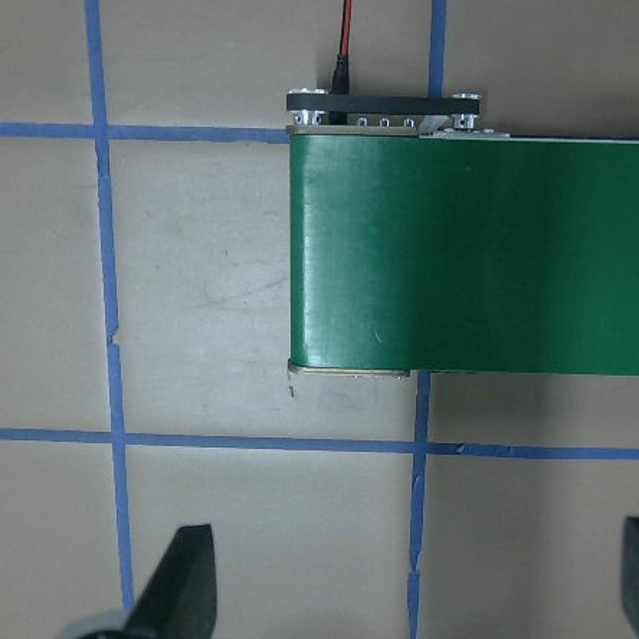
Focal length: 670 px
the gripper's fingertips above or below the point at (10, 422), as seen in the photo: below
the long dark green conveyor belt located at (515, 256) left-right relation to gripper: right
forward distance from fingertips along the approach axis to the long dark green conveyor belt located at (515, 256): 0.269 metres
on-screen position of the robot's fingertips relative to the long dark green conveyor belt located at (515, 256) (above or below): below
